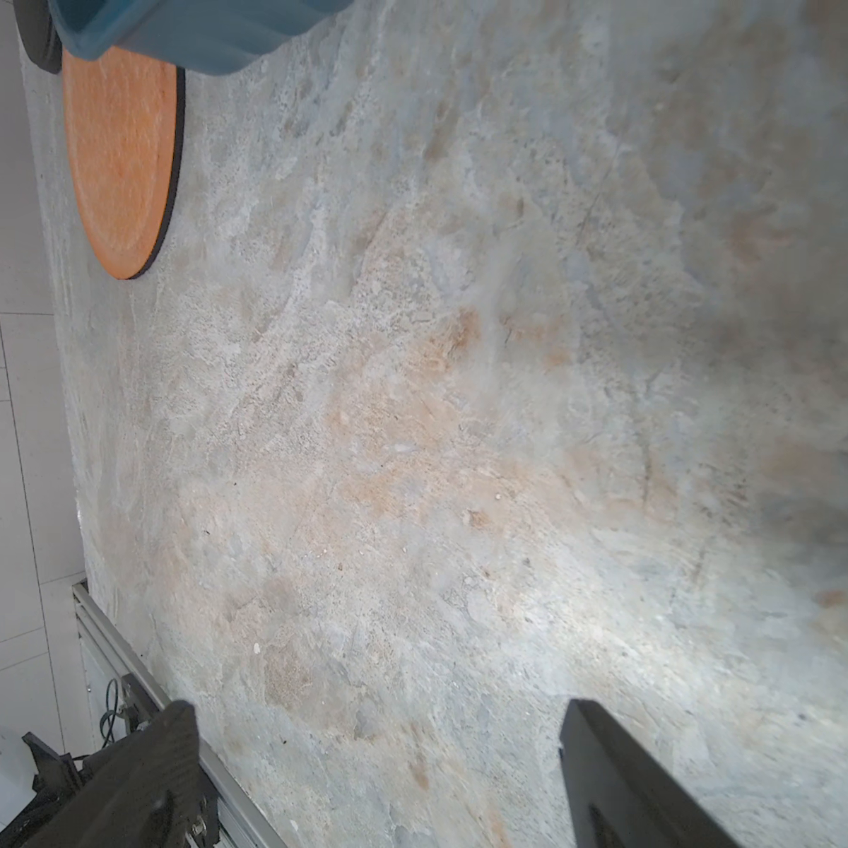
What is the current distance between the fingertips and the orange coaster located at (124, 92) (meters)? Close to 0.393 metres.
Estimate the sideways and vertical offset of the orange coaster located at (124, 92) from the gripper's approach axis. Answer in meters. Go 0.175 metres to the left and 0.144 metres up.
